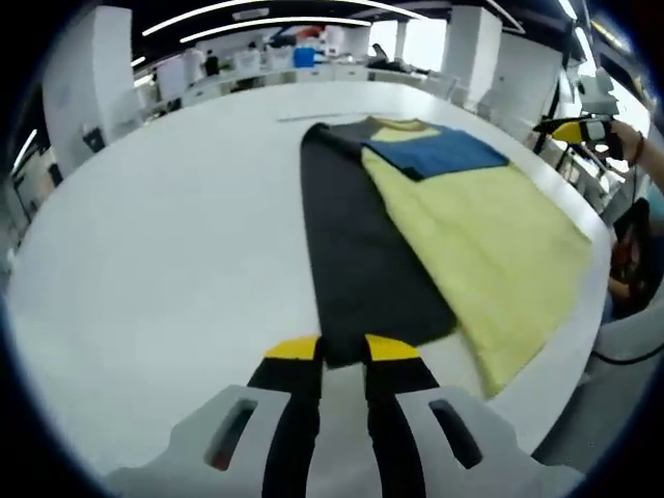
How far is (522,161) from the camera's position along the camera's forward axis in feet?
1.203

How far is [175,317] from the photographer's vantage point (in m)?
0.120

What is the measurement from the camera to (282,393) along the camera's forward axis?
66 mm

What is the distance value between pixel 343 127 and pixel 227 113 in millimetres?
348

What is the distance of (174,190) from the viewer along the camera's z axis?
0.714ft

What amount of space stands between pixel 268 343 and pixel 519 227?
27.5 centimetres

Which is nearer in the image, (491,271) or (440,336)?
(440,336)

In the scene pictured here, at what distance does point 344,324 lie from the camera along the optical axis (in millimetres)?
130

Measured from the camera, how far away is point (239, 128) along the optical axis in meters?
0.351

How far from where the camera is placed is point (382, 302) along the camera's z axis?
5.54 inches

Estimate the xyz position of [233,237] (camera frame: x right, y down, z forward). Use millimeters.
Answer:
(-88, -11, 170)

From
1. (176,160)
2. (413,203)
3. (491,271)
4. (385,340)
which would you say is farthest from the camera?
(176,160)

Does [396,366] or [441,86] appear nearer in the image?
[396,366]

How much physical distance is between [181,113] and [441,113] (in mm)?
893

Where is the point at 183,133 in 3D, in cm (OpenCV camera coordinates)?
(-37.1, -27.7, 37.5)

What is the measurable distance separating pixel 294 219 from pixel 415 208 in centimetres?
11.1

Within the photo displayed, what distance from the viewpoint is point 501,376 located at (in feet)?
0.333
